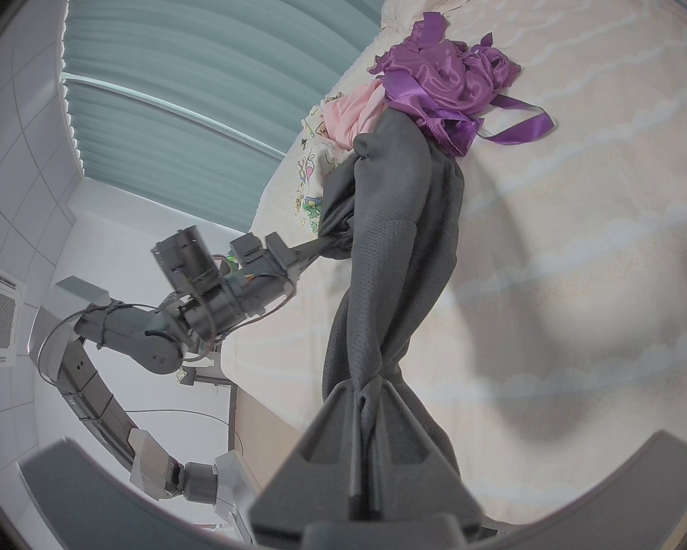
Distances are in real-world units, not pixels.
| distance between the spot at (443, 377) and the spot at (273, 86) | 1842 mm |
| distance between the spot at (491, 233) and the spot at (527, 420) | 142 mm |
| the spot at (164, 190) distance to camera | 2098 mm |
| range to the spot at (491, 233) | 151 mm |
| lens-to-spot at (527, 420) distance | 94 mm |
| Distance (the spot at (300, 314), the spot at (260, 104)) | 1711 mm |
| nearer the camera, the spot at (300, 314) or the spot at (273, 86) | the spot at (300, 314) |
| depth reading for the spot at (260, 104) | 1303 mm |
